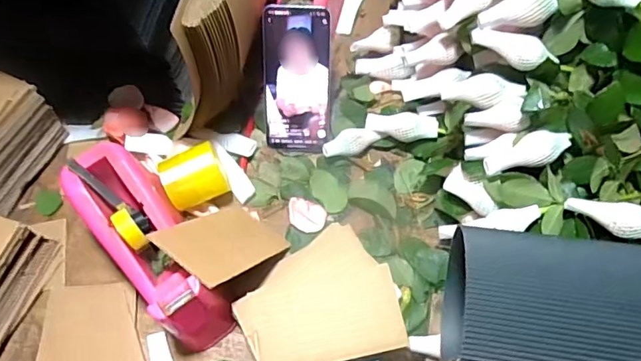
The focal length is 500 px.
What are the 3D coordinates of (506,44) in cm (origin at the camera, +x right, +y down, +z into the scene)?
(18.4, -13.4, 48.7)

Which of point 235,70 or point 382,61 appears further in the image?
point 382,61

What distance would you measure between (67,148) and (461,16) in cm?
48.1

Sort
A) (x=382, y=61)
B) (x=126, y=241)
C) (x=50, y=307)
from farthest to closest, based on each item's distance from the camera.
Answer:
(x=382, y=61) → (x=50, y=307) → (x=126, y=241)

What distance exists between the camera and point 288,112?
0.581 metres

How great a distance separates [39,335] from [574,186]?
55.7cm

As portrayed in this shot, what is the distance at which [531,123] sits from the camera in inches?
19.04

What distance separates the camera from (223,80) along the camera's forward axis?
0.506 metres

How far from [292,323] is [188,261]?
11.4cm

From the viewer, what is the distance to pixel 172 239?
0.456 meters

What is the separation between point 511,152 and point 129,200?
1.227 feet

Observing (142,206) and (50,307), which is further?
(50,307)

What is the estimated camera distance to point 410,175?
57.0cm

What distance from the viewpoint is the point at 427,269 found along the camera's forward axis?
20.03 inches

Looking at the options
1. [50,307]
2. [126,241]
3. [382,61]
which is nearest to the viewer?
[126,241]

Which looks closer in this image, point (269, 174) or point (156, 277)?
point (156, 277)

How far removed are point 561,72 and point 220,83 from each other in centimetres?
34.3

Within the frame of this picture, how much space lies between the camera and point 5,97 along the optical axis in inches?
21.02

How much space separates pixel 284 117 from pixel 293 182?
7.7 centimetres

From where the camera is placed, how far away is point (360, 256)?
507mm

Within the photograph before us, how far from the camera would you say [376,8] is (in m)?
0.696

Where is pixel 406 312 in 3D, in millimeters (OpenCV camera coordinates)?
(88, 134, 501)

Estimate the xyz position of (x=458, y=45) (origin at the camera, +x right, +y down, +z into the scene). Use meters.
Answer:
(0.148, -0.144, 0.527)
